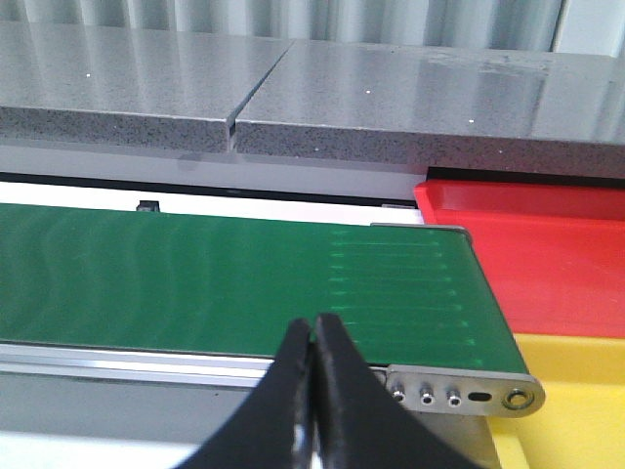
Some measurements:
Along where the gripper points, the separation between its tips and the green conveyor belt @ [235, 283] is 6.9 in.
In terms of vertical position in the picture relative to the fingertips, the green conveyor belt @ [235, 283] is further up.
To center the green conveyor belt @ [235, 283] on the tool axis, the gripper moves 2.0 in left and 2.9 in down.
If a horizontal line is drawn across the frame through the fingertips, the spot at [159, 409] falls below it.
